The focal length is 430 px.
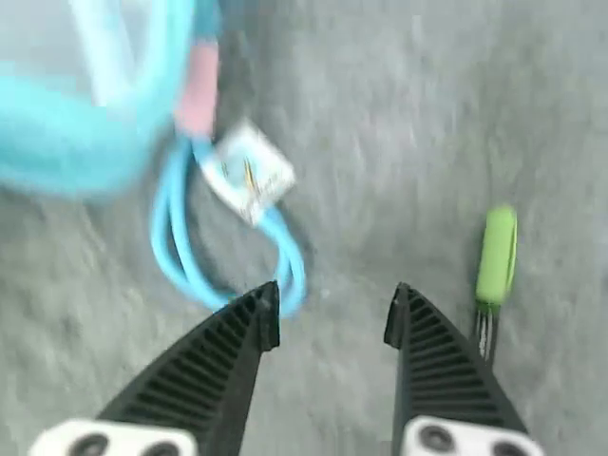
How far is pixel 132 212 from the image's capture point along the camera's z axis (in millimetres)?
179

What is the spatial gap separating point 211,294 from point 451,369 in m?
0.113

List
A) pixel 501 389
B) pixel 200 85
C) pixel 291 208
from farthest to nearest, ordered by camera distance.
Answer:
pixel 291 208
pixel 200 85
pixel 501 389

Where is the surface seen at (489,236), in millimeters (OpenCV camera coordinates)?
(80, 3, 194)

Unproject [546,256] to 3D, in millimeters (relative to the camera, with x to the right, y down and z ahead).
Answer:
(112, 13, 206)

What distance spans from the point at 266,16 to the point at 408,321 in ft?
0.448

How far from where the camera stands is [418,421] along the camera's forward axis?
0.250 feet

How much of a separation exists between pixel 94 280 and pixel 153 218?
3.6cm

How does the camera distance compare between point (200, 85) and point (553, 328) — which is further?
point (553, 328)

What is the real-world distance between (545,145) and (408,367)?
153 millimetres

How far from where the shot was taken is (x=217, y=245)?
185 mm

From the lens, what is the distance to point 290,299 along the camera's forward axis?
18.8 cm

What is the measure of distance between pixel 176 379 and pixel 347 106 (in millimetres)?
135

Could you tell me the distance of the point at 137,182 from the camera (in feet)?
0.583

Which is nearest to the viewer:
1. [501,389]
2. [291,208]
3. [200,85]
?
[501,389]

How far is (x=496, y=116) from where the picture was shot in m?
0.196

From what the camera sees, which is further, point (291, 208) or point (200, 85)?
point (291, 208)

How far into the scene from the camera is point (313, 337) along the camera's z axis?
19.4 cm

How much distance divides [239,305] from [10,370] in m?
0.127

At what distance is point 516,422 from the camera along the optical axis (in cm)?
8.1

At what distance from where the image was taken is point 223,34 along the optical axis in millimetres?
176

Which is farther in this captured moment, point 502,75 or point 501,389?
point 502,75

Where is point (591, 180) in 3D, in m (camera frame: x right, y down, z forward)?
(0.133, -0.023, 0.205)
